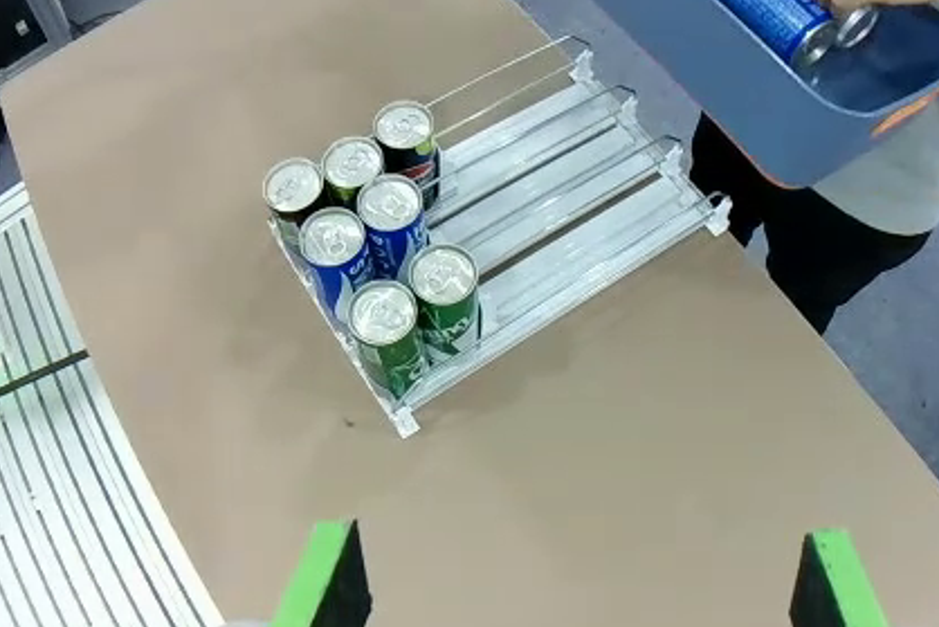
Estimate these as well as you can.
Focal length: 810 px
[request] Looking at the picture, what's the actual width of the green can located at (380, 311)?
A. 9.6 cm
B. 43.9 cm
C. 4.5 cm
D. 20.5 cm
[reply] C
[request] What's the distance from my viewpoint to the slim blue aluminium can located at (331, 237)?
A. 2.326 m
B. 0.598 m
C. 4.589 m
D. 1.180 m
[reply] B
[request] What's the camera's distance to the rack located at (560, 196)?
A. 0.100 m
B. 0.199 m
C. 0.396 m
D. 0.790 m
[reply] D
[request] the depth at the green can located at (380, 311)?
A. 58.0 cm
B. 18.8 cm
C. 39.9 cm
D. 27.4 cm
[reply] A
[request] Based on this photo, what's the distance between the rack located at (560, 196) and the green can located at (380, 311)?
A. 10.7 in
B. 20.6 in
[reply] A
